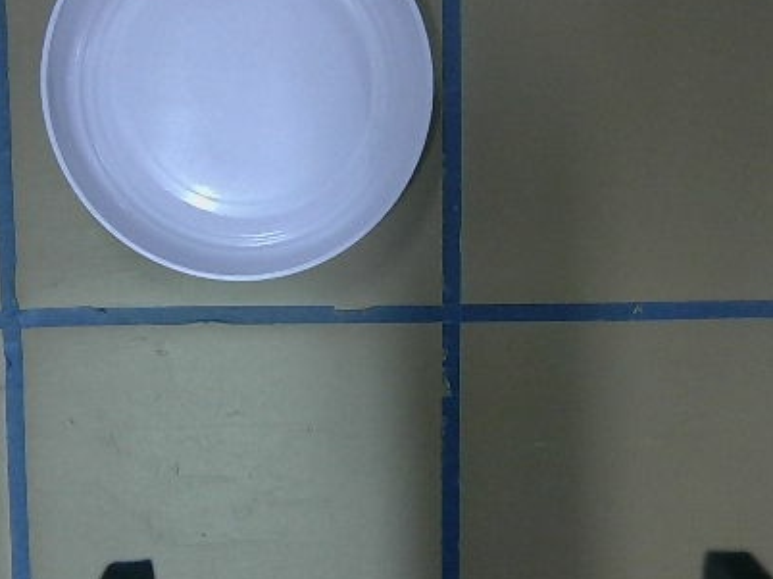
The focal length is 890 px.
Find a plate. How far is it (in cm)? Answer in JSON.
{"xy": [237, 50], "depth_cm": 47.7}
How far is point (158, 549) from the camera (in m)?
0.505
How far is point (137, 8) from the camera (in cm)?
47.1
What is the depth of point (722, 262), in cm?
49.4
